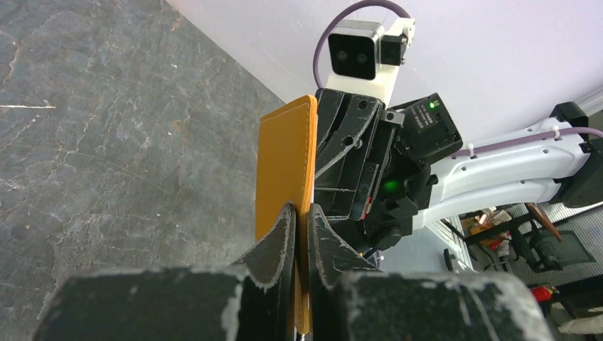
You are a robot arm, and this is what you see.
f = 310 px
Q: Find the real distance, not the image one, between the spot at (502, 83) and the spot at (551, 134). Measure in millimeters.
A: Somewhere around 315 millimeters.
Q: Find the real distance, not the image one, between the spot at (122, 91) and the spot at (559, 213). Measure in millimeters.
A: Somewhere around 4621 millimeters.
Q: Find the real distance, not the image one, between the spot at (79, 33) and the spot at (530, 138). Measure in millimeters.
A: Somewhere around 583 millimeters.
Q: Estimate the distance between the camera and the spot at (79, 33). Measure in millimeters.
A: The depth is 397 millimeters.
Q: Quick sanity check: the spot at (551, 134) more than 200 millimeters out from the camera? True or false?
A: true
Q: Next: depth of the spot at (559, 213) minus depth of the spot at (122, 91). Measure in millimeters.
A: 3225 millimeters more distance.
